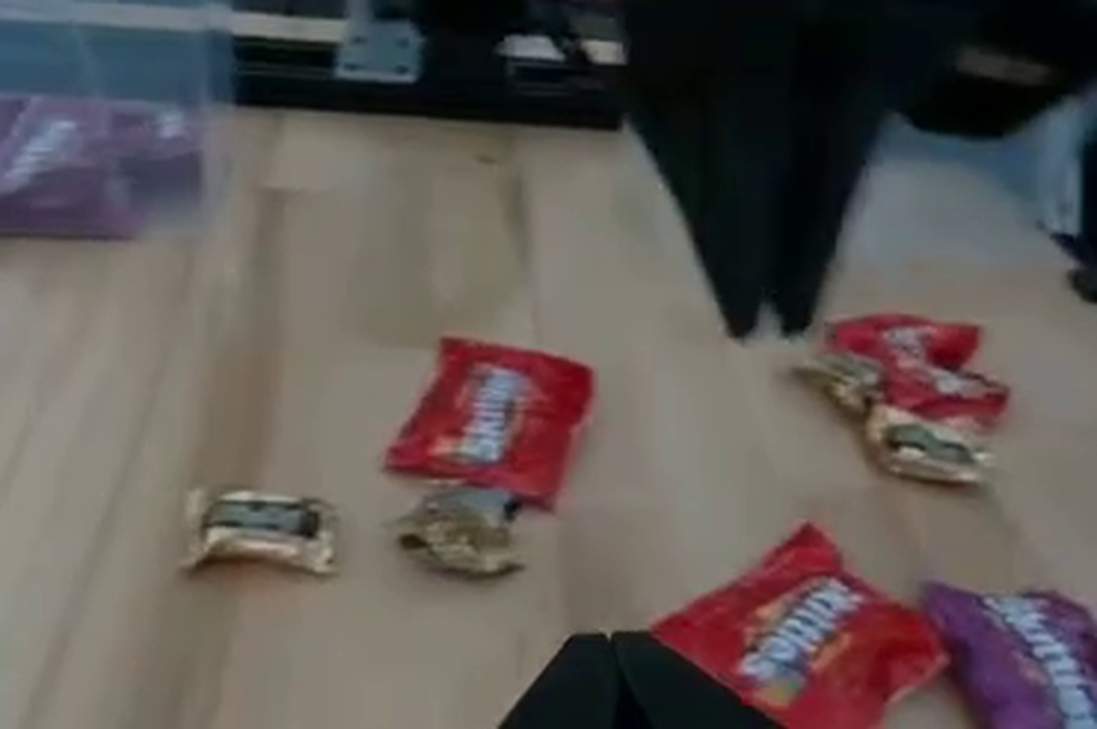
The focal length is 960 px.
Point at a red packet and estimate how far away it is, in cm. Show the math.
Pixel: (487, 434)
Opposite edges: (423, 401), (573, 437)
Apparent size = sqrt((573 - 423)**2 + (437 - 401)**2) = 154 px
True size ~ 6.3 cm
Depth = focal length * true size / apparent size = 960 * 6.3 / 154 = 39.3 cm
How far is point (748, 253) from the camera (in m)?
0.224
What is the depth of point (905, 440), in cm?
39.7
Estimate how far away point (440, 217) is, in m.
0.526
